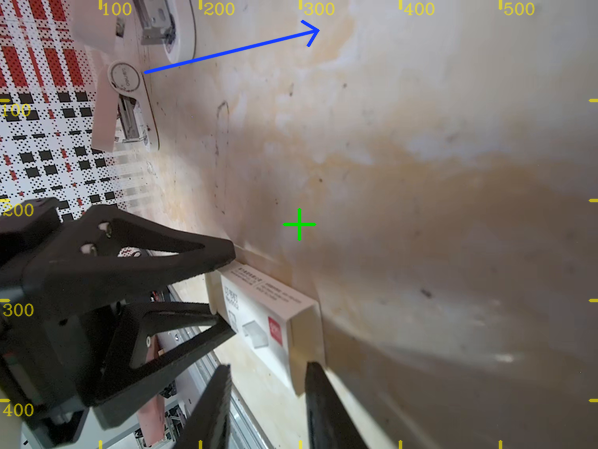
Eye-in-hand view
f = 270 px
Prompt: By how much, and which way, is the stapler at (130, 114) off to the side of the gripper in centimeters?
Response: 11 centimeters to the left

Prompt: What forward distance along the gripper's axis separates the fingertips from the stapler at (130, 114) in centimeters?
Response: about 18 centimeters

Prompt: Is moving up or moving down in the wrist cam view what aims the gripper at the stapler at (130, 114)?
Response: up

